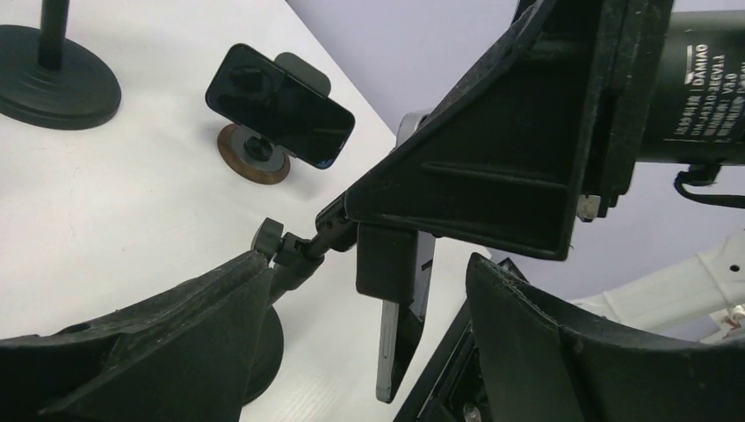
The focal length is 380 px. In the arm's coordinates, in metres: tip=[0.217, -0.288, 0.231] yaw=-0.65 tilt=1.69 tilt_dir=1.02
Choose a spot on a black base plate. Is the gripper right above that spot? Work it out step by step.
Black base plate: at (267, 358)
Spot straight below the gripper: (176, 418)
Offset right in the picture ≈ 0.051 m
Offset up in the picture ≈ 0.057 m
Picture right, in the arm's axes = (cos(yaw), sin(yaw)) = (cos(-0.65), sin(-0.65)) = (0.796, -0.605)
Picture up, in the arm's axes = (-sin(yaw), cos(yaw)) = (0.605, 0.796)
Move = offset right * picture right + offset up * picture up = 0.051 * (0.796, -0.605) + 0.057 * (0.605, 0.796) = (0.075, 0.015) m
Target = tip + move = (0.217, -0.288) + (0.075, 0.015) = (0.292, -0.273) m
Length of the move = sqrt(0.075^2 + 0.015^2) = 0.076 m
Lined up (within 0.02 m)? 0.076 >= 0.02, so no
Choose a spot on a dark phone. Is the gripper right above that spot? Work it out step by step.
Dark phone: at (256, 96)
Spot straight below the gripper: (176, 418)
Offset right in the picture ≈ -0.060 m, ignoring height (the point only appears right of the landing spot because of the viewpoint)
Offset up in the picture ≈ 0.274 m
Picture right, in the arm's axes = (cos(yaw), sin(yaw)) = (cos(-0.65), sin(-0.65)) = (0.796, -0.605)
Picture up, in the arm's axes = (-sin(yaw), cos(yaw)) = (0.605, 0.796)
Move = offset right * picture right + offset up * picture up = -0.060 * (0.796, -0.605) + 0.274 * (0.605, 0.796) = (0.118, 0.254) m
Target = tip + move = (0.217, -0.288) + (0.118, 0.254) = (0.335, -0.034) m
Length of the move = sqrt(0.118^2 + 0.254^2) = 0.280 m
Lined up (within 0.02 m)? 0.280 >= 0.02, so no
